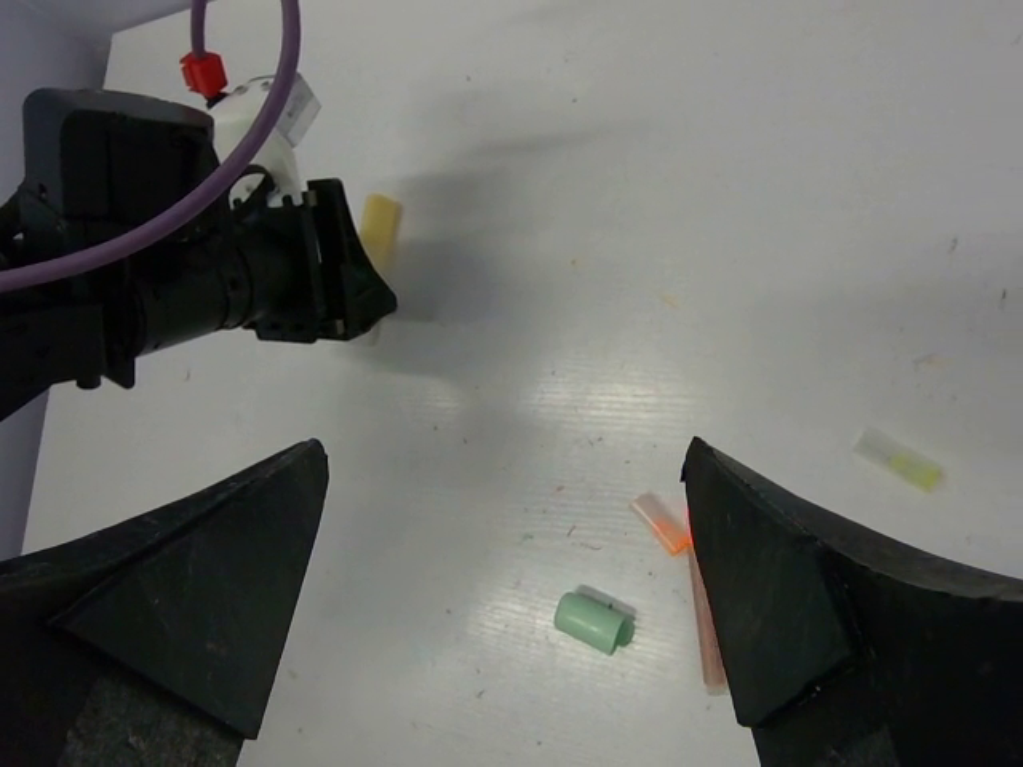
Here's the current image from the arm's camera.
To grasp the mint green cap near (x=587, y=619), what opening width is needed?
Roughly 25 millimetres

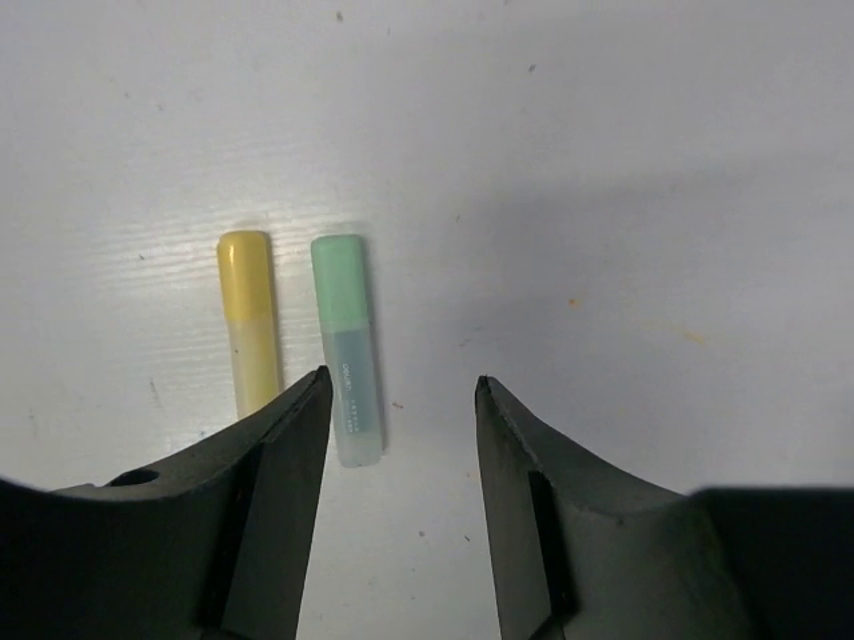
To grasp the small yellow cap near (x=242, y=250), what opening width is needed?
Roughly 23 millimetres

